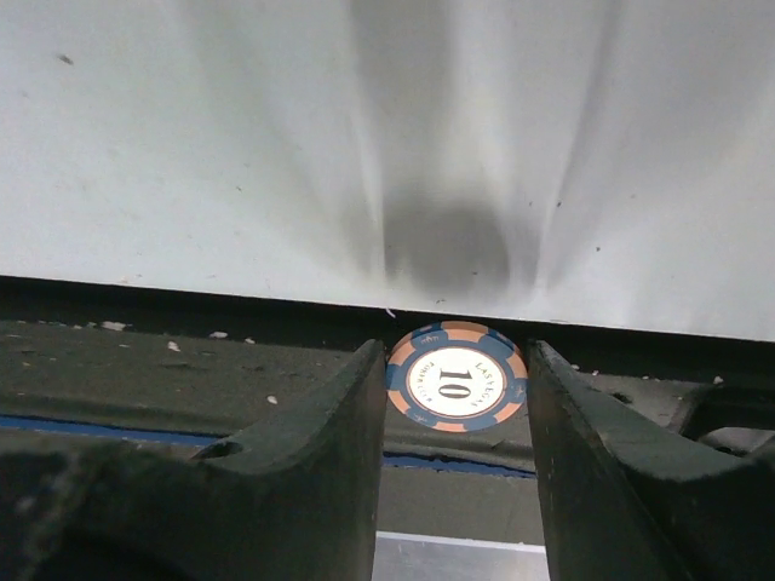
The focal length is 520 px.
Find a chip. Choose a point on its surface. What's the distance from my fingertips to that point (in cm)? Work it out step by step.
Where the fingertips would meet: at (458, 352), depth ≈ 14.9 cm
Chip: at (454, 372), depth ≈ 14.3 cm
Forward = object depth − fingertip depth = 14.3 − 14.9 = -0.6 cm
Right of the fingertips ≈ -0.1 cm
Down from the fingertips ≈ 0.5 cm
Total distance = √(forward² + right² + down²) = √((-0.6)² + (-0.1)² + 0.5²) = 0.8 cm
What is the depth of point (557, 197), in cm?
13.6
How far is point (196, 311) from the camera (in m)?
0.17
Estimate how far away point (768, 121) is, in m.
0.12
